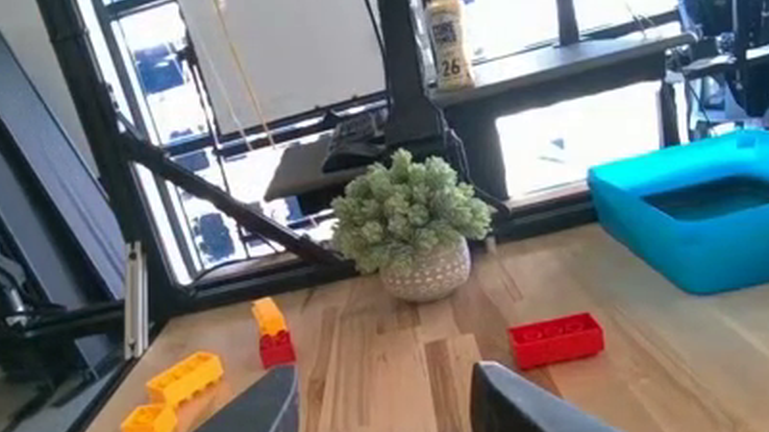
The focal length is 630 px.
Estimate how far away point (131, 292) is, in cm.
73.4
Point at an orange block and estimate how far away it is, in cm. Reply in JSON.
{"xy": [181, 383], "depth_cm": 55.6}
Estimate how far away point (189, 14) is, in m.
3.063
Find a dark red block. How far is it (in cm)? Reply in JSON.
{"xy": [554, 340], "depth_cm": 46.3}
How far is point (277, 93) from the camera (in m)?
3.177
